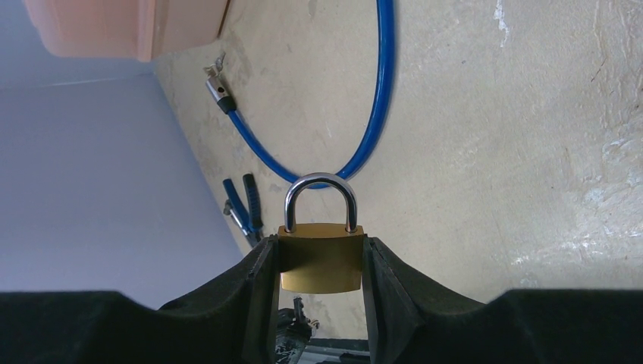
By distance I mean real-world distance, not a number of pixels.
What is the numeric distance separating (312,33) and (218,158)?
0.387 metres

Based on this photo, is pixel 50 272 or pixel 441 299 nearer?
pixel 441 299

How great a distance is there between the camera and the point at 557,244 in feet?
0.759

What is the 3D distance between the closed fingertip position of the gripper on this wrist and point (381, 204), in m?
0.213

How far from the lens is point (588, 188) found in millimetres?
206

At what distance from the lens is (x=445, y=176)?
0.282 metres

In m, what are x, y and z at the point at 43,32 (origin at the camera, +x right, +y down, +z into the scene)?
(-0.313, -0.170, 0.359)

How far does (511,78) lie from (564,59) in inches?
1.21

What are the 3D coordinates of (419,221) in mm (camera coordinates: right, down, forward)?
(90, 35, 320)

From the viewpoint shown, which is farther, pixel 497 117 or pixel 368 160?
pixel 368 160

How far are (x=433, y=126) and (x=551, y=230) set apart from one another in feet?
0.381

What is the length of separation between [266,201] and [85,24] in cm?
33.0

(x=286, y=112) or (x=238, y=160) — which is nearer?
(x=286, y=112)

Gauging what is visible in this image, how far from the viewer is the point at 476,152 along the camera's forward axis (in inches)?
10.01

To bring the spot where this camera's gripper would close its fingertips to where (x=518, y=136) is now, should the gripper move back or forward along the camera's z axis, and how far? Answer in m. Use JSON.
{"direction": "forward", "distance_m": 0.079}

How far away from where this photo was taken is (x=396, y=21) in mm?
268

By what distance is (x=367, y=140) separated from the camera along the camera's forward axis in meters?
0.325

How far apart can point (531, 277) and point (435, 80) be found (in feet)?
0.562

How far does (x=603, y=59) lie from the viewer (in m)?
0.181

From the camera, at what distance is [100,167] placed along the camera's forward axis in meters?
0.696

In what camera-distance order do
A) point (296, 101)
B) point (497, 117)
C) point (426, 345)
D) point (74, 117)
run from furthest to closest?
point (74, 117) > point (296, 101) > point (497, 117) > point (426, 345)

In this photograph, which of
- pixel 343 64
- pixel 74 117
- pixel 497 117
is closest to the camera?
pixel 497 117

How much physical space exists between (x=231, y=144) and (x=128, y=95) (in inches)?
15.15

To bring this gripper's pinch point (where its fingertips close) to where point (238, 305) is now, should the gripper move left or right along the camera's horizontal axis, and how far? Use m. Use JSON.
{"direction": "left", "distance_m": 0.020}

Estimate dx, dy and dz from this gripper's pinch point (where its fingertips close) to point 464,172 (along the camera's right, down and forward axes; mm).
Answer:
(113, -37, 119)

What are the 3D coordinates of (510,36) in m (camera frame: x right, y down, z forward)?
(0.119, -0.097, 0.211)

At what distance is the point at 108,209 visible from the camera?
26.54 inches
